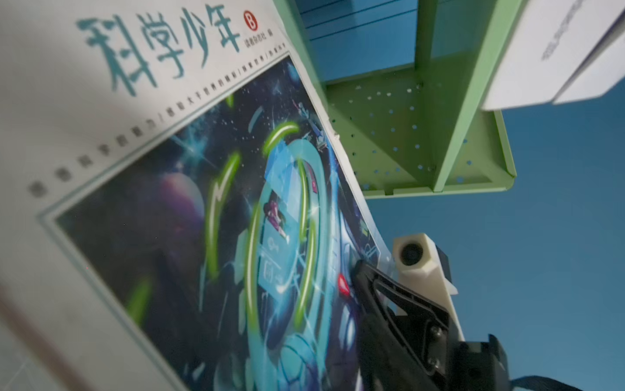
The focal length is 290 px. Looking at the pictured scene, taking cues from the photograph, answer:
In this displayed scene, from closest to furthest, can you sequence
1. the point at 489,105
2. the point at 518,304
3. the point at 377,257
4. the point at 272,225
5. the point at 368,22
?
1. the point at 272,225
2. the point at 489,105
3. the point at 377,257
4. the point at 368,22
5. the point at 518,304

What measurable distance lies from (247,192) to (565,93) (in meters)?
0.211

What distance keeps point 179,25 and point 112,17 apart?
25 millimetres

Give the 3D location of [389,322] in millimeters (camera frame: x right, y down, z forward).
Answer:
(48, 76, 210)

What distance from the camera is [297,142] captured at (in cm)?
15.9

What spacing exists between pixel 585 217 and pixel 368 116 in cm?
49.9

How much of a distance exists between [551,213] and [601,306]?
162 millimetres

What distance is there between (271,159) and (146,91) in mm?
65

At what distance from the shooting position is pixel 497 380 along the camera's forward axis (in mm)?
198

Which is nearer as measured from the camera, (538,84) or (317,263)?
(317,263)

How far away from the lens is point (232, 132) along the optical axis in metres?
0.109

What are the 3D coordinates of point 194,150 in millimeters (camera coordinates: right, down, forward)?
(-38, -13, 88)

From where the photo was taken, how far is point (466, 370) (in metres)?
0.208

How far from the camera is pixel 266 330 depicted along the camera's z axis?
0.109m

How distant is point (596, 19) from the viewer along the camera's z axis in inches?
5.80

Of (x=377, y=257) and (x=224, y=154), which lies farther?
(x=377, y=257)

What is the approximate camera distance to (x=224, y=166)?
99 mm

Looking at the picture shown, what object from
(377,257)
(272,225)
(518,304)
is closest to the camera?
(272,225)

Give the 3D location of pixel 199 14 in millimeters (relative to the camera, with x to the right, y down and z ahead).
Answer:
(-43, -64, 100)

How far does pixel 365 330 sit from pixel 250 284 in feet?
0.129

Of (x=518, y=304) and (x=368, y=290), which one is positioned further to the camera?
(x=518, y=304)

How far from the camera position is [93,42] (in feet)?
0.198

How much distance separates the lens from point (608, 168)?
2.224ft
